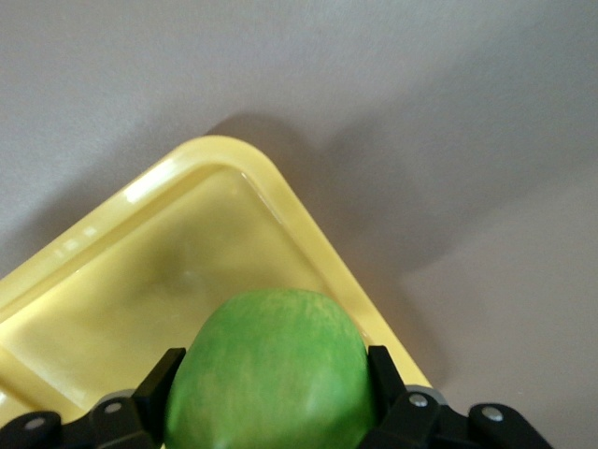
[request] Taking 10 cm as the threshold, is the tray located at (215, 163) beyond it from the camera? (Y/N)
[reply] Y
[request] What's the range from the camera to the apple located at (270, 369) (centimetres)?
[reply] Looking through the camera, the apple located at (270, 369) is about 13.4 cm away.
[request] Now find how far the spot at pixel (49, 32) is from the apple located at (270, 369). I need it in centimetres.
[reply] The apple located at (270, 369) and the spot at pixel (49, 32) are 20.5 cm apart.
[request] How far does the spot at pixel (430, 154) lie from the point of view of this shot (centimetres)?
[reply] The photo places the spot at pixel (430, 154) at a depth of 21.2 cm.
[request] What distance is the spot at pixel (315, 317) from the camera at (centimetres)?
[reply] The range from the camera to the spot at pixel (315, 317) is 15.3 cm.
